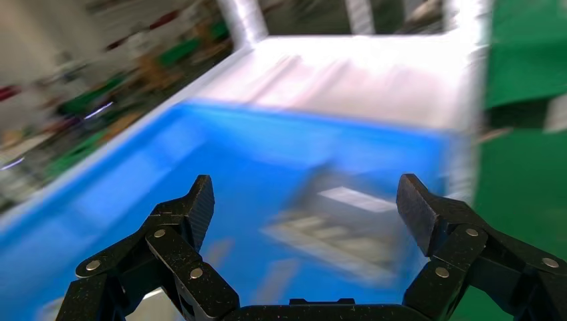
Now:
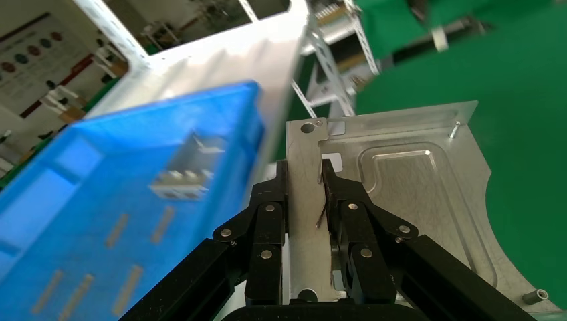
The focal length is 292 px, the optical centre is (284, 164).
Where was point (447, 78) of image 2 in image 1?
out of view
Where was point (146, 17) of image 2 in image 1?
out of view
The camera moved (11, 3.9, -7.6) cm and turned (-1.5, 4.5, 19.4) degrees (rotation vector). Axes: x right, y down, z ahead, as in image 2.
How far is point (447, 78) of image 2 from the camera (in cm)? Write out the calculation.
Same point in image 1: out of view, so can't triangulate
Estimated depth ≈ 68.5 cm
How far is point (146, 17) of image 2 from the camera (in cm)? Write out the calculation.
Same point in image 1: out of view, so can't triangulate
Estimated depth ≈ 476.6 cm
